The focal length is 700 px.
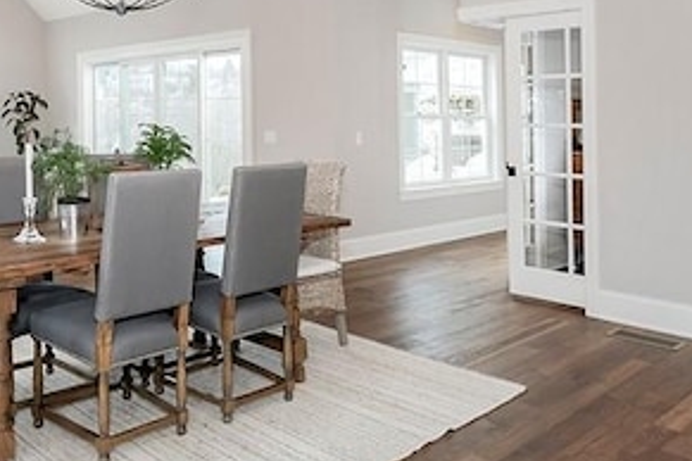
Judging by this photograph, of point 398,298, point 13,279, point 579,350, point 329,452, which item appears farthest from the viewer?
point 398,298

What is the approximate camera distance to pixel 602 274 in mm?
4821

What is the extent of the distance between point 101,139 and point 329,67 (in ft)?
14.6

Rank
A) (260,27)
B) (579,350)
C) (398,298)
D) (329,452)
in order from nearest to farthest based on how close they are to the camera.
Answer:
(329,452)
(579,350)
(398,298)
(260,27)

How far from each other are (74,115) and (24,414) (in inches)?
279

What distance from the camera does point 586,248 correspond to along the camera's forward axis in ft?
16.0

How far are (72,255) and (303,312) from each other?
143 centimetres

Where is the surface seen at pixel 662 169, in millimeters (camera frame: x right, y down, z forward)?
(1901, -397, 4516)

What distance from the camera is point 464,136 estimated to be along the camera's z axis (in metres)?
7.87

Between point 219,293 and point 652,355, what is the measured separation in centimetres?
245

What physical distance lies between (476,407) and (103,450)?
5.38ft

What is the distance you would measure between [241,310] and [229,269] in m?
0.24

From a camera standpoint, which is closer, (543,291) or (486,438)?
(486,438)

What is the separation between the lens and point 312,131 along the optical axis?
250 inches

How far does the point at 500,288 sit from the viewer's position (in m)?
5.52

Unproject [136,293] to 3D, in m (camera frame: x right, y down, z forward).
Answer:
(-0.81, 0.24, 2.65)

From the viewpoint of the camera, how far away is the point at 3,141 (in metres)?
9.69

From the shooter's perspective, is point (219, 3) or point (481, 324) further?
point (219, 3)

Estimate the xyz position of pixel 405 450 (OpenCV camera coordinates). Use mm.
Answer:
(213, 845, 2903)

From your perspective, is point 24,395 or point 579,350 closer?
point 24,395

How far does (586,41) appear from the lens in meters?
4.66

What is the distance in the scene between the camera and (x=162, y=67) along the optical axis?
7939mm

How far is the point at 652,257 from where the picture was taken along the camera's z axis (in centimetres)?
463
